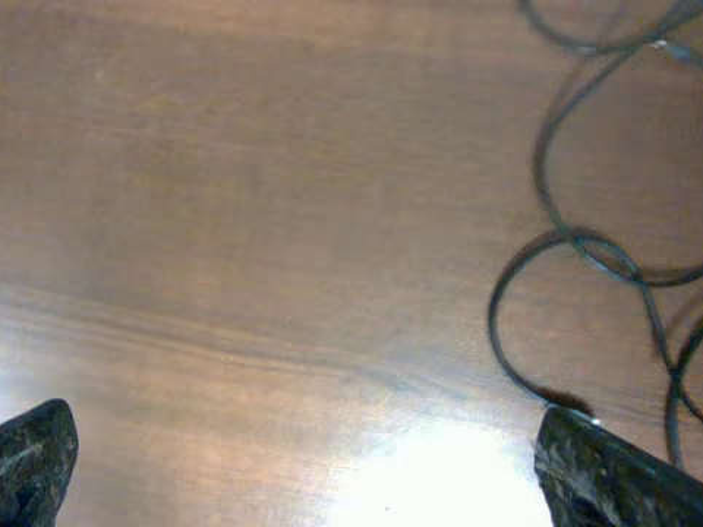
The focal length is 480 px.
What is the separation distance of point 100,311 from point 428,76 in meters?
0.336

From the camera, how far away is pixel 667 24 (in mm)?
400

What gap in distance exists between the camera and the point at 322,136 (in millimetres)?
390

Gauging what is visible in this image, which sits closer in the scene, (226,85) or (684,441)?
(226,85)

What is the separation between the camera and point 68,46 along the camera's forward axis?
376 millimetres

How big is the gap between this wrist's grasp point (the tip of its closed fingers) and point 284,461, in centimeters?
33.5

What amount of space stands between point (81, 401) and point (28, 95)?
26.4 cm

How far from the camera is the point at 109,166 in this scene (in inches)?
15.03

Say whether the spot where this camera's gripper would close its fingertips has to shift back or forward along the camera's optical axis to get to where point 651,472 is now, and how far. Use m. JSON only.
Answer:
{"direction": "back", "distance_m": 0.023}

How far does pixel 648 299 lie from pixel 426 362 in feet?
0.614

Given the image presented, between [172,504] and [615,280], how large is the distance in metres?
0.416

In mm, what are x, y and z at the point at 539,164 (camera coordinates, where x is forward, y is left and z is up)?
(400, -152, 81)

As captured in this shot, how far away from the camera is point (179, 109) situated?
0.383 m

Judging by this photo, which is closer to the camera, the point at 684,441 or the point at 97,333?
the point at 97,333

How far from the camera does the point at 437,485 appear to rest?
405mm

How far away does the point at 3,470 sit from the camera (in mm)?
68

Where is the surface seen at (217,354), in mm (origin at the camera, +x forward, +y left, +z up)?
(392, 113, -77)

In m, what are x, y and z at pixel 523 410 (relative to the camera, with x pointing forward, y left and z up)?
(0.406, -0.141, -0.122)

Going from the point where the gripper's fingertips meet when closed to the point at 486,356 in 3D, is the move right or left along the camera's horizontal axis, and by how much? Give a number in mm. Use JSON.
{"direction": "right", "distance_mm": 119}

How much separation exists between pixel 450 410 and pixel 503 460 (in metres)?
0.061

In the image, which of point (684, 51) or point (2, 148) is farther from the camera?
point (684, 51)

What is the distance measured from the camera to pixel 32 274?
38.1 cm

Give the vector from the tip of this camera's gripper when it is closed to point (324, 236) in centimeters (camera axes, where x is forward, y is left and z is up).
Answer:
(29.9, 1.5, 5.7)

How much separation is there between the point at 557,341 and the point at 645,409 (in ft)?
0.301

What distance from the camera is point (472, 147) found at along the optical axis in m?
0.397
